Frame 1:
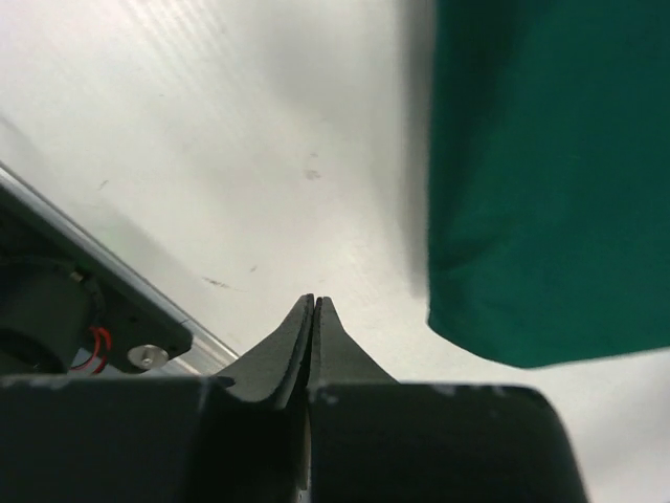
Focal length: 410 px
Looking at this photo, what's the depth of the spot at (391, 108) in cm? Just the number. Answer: 21.4
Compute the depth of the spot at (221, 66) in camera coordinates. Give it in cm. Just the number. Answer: 19.5
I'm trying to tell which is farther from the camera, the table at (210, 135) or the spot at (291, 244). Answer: spot at (291, 244)
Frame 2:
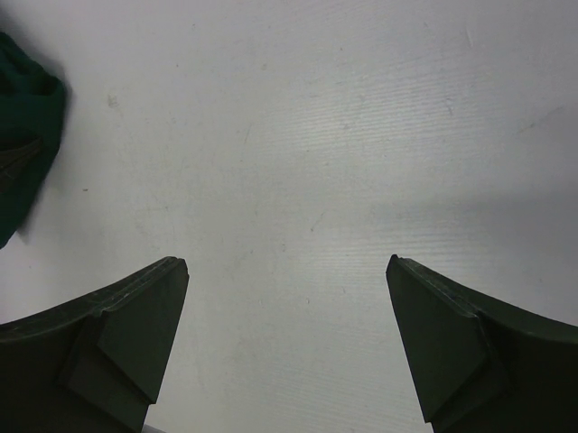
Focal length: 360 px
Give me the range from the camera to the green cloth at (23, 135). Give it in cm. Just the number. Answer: 42.0
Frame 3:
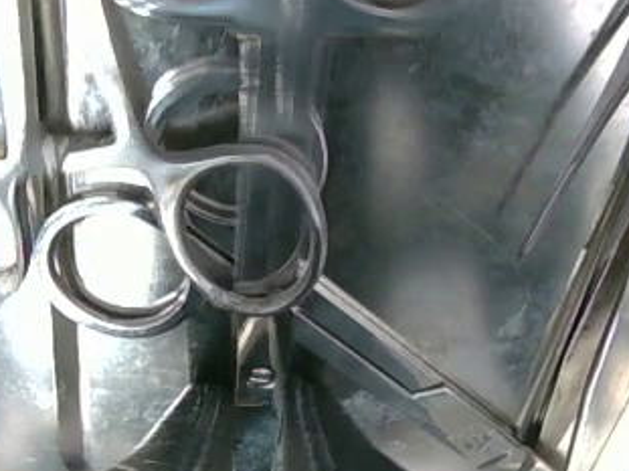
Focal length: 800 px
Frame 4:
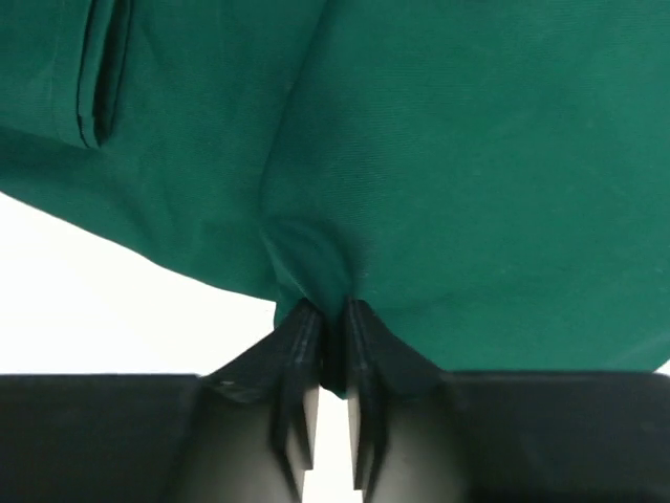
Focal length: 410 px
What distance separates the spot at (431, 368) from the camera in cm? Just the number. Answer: 8.2
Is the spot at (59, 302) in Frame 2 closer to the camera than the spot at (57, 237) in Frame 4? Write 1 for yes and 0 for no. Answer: 0
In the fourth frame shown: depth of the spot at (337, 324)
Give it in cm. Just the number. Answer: 12.9
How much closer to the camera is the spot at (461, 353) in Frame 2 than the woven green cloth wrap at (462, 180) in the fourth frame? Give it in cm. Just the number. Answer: 5.8
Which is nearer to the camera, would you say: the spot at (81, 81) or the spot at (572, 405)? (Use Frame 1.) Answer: spot at (81, 81)
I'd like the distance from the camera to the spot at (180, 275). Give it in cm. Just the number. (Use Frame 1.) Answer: 27.6
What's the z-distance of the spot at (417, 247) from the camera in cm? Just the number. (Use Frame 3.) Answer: 13.3
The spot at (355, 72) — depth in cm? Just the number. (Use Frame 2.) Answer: 25.7
